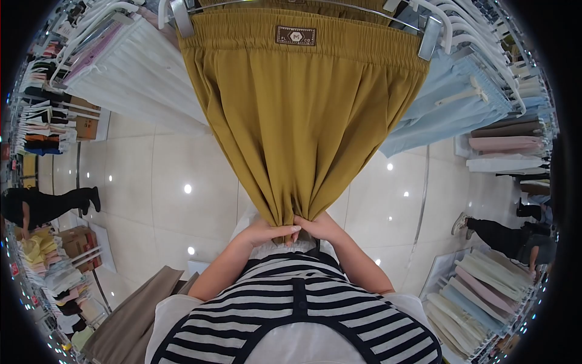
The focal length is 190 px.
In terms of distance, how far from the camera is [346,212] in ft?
4.189

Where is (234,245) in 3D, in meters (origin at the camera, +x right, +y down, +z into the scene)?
(-0.094, 0.128, 0.362)

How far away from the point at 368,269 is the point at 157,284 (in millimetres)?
1057

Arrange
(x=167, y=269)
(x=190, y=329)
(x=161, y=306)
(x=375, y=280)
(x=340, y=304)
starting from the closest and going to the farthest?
(x=190, y=329), (x=340, y=304), (x=161, y=306), (x=375, y=280), (x=167, y=269)

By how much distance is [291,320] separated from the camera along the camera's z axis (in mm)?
186

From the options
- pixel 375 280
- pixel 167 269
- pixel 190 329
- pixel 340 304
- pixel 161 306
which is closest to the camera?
pixel 190 329

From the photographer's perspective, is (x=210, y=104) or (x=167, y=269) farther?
(x=167, y=269)

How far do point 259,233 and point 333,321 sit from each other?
0.215 m

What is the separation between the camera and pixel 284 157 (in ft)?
0.931

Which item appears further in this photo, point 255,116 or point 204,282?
point 204,282

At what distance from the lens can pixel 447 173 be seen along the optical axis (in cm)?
116.1

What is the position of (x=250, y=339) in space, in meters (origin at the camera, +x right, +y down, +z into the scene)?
(-0.033, 0.174, 0.151)

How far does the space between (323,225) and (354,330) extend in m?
0.216

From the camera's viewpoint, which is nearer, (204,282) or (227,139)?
(227,139)

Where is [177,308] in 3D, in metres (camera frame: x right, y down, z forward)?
(-0.168, 0.205, 0.219)

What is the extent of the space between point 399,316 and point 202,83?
415 millimetres

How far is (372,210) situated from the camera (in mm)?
1242

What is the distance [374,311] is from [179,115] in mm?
892

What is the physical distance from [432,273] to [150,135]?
287.9 centimetres

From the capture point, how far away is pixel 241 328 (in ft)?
0.546

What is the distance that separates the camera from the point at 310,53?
0.174m

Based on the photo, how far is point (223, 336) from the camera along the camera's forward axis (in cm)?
15.2

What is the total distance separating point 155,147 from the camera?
1.245m
